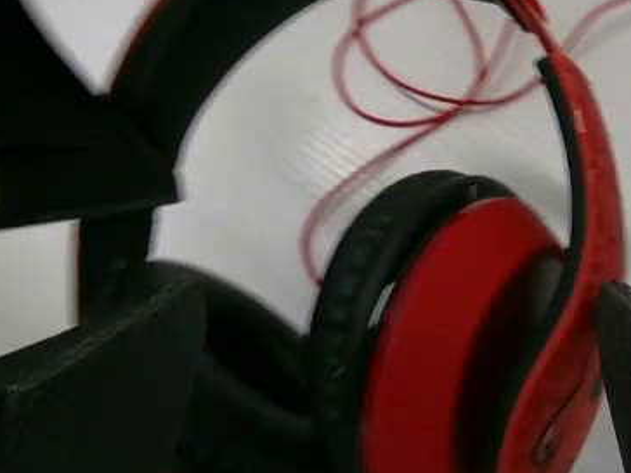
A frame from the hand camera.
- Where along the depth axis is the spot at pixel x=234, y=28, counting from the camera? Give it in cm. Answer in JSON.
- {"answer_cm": 24.3}
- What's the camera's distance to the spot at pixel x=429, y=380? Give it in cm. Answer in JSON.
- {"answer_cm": 14.3}
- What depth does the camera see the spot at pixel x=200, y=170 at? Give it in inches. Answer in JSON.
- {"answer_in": 17.2}
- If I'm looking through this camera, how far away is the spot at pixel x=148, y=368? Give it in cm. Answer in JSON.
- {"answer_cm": 12.6}
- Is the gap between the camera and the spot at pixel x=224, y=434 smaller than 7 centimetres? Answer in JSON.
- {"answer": false}
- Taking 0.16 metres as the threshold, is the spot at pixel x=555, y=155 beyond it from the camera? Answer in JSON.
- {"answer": true}
